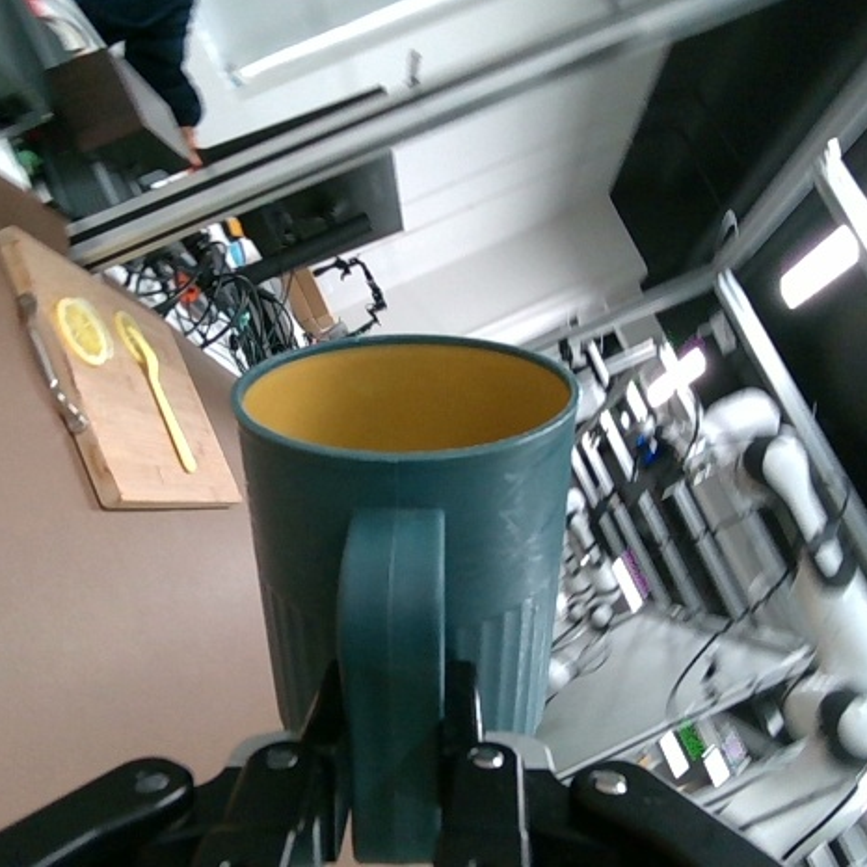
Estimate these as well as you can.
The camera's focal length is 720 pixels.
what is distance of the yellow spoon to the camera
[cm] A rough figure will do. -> Roughly 72 cm.
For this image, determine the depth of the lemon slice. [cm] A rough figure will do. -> Roughly 59 cm.
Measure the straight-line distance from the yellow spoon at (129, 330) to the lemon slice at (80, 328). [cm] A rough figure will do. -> Roughly 13 cm.
